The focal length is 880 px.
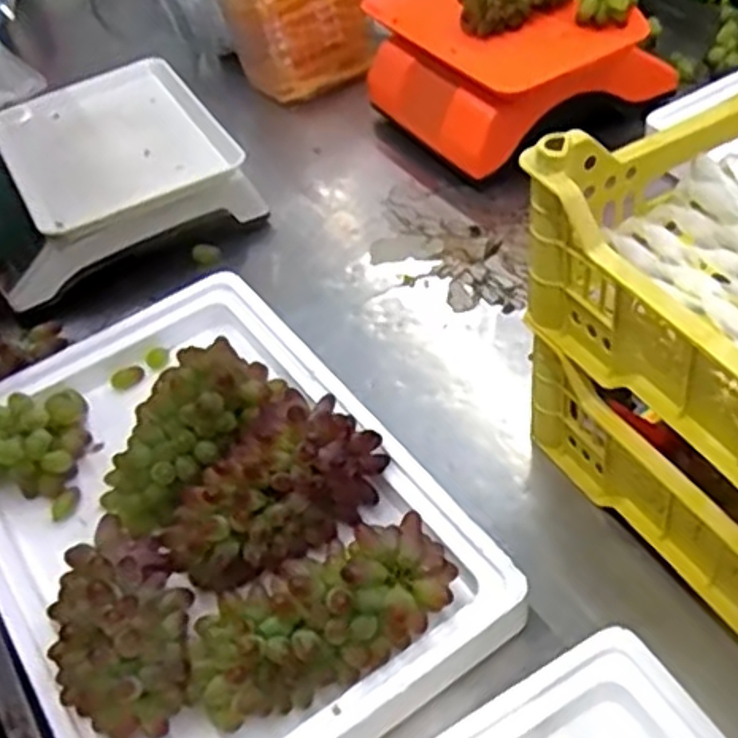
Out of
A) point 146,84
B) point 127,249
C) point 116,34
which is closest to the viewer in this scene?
point 127,249

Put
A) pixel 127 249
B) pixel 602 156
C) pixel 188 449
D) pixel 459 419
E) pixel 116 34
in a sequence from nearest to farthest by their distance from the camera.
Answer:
1. pixel 602 156
2. pixel 188 449
3. pixel 459 419
4. pixel 127 249
5. pixel 116 34

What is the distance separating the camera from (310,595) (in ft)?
1.789

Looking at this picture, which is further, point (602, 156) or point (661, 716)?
point (602, 156)

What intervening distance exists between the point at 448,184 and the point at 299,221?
0.171 meters

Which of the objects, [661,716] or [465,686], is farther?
[465,686]

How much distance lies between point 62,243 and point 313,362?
11.39 inches

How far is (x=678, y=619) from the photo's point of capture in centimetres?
60.1

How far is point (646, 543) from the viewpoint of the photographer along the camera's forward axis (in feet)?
2.079

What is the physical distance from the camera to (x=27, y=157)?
3.222ft

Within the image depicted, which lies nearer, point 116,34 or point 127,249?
point 127,249

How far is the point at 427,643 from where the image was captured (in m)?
0.566

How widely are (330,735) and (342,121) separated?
2.630ft

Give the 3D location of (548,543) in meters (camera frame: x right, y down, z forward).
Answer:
(0.138, 0.134, 0.663)

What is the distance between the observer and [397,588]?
54.6 centimetres

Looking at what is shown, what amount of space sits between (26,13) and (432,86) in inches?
31.07

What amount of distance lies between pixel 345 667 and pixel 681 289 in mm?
328

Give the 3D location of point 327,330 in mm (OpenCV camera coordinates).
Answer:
(-38, -36, 861)

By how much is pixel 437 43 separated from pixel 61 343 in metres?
0.510

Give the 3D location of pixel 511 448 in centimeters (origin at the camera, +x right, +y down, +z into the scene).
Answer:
(11.9, 6.6, 72.0)

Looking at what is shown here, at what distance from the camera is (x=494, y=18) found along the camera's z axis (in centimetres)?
95.1

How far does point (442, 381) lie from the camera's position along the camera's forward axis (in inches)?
30.99

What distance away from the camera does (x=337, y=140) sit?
109.3cm
